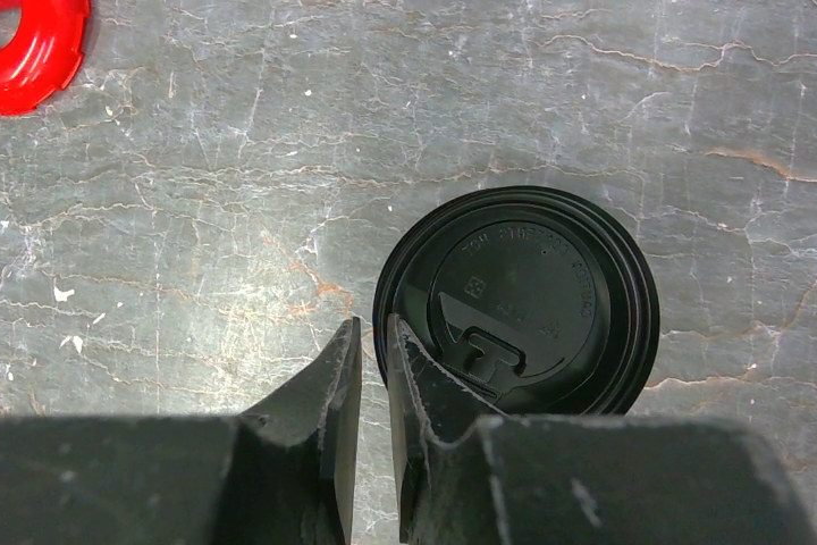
jaw tips to the black plastic lid at [516, 283] forward along the gripper's axis (metres) = 0.030
the black plastic lid at [516, 283] left/right from fingers (metres) = 0.052 to the right
